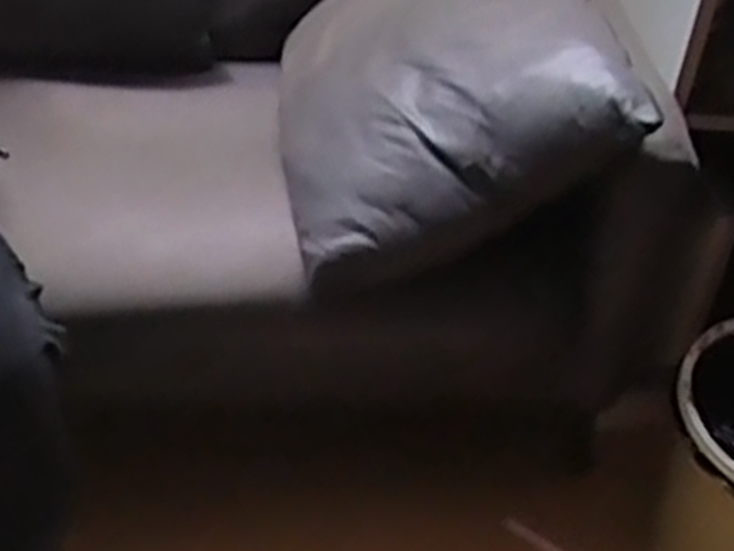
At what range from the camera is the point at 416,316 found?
3.820ft

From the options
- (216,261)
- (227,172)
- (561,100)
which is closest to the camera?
(561,100)

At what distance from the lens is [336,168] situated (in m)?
1.082

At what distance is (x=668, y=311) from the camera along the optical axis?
49.61 inches

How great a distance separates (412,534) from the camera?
1.289 m

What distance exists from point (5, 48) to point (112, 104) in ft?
0.431

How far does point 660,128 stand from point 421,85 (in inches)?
9.04

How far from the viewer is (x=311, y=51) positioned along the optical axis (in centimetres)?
122.9

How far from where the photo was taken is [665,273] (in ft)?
3.918

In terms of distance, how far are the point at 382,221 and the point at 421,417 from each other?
0.963 feet

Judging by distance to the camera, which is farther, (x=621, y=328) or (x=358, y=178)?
(x=621, y=328)

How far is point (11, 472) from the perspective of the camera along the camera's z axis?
768mm

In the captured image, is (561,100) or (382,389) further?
(382,389)

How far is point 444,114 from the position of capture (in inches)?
40.69

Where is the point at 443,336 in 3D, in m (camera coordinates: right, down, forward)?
(0.082, 0.066, 1.185)

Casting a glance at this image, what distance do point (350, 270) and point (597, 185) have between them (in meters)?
0.252

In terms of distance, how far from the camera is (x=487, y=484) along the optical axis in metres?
1.282

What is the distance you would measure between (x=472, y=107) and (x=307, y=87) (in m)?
0.236

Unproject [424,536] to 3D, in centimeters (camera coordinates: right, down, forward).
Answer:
(6.7, 30.4, 129.1)

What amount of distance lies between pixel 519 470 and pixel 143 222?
1.691 ft

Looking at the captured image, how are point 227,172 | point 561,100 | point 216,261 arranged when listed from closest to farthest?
point 561,100
point 216,261
point 227,172

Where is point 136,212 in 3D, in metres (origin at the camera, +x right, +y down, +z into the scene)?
(-0.247, -0.067, 1.179)

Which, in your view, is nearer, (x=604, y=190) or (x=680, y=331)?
(x=604, y=190)
